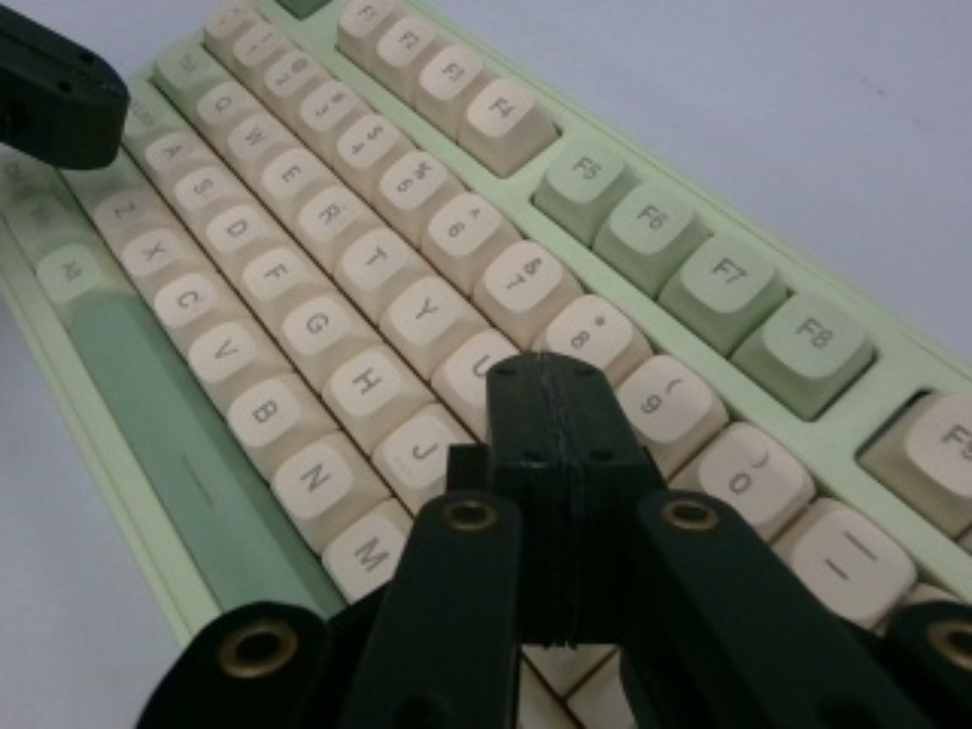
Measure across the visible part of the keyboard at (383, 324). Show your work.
Physical size ≈ 21.5 cm
Edge pixels: (10, 299), (961, 364)
Size in the image = √((961 − 10)² + (364 − 299)²) = 953 px
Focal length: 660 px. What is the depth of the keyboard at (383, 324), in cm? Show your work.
Distance from the camera = focal length × physical size ÷ size in the image = 660 × 21.5 ÷ 953 = 14.9 cm
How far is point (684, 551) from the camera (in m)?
0.063
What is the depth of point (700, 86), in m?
0.204
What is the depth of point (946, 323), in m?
0.154
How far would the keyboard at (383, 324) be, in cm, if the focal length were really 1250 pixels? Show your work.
Distance from the camera = focal length × physical size ÷ size in the image = 1250 × 21.5 ÷ 953 = 28.2 cm
